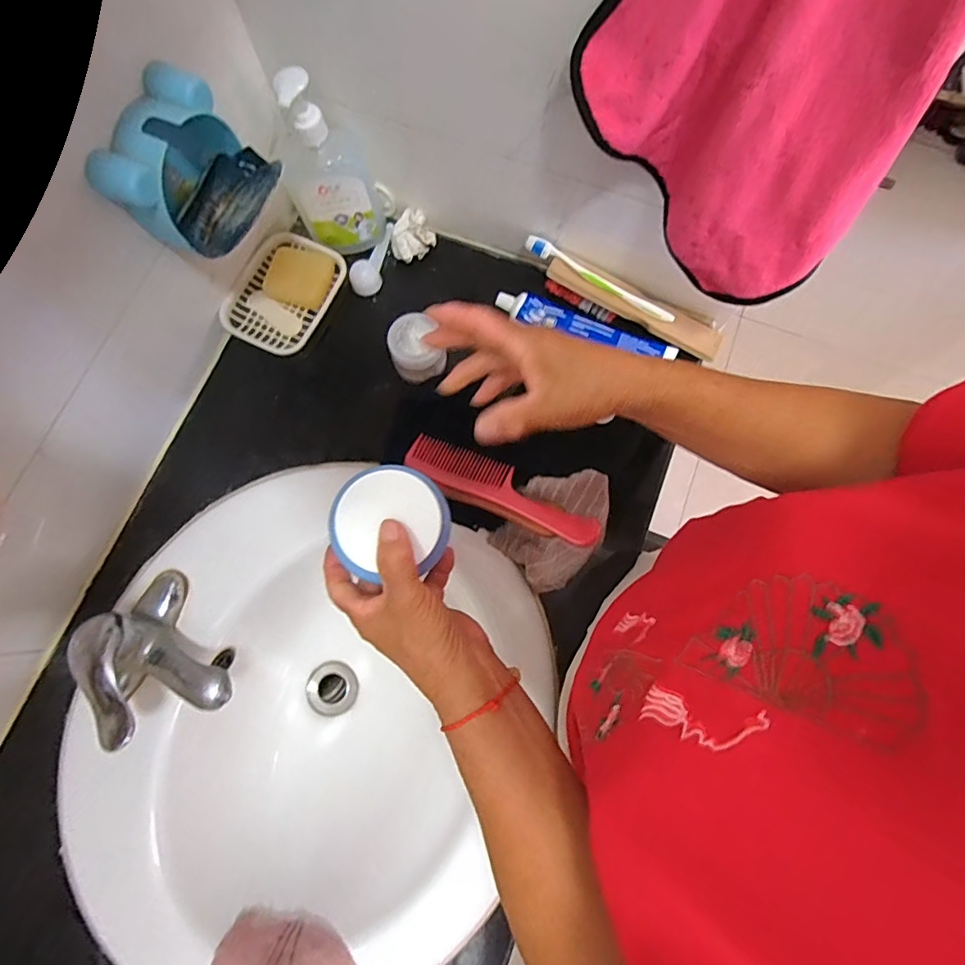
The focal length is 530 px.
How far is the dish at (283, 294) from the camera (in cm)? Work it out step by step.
Opposite edges: (313, 242), (250, 345)
Physical span across the view ≈ 13.6 cm
Span in pixels = √((313 − 250)² + (345 − 242)²) = 121 px
Distance = focal length × physical span / span in pixels = 530 × 13.6 / 121 = 59.6 cm
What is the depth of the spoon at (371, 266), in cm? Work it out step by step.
Opposite edges: (387, 223), (372, 297)
Physical span across the view ≈ 8.8 cm
Span in pixels = √((387 − 372)² + (297 − 223)²) = 76 px
Distance = focal length × physical span / span in pixels = 530 × 8.8 / 76 = 61.4 cm
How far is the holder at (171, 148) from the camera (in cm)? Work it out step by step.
Opposite edges: (118, 118), (262, 211)
Physical span across the view ≈ 14.4 cm
Span in pixels = √((262 − 118)² + (211 − 118)²) = 171 px
Distance = focal length × physical span / span in pixels = 530 × 14.4 / 171 = 44.6 cm
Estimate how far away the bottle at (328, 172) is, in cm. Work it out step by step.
Opposite edges: (278, 71), (361, 253)
Physical span across the view ≈ 20.2 cm
Span in pixels = √((361 − 278)² + (253 − 71)²) = 200 px
Distance = focal length × physical span / span in pixels = 530 × 20.2 / 200 = 53.5 cm
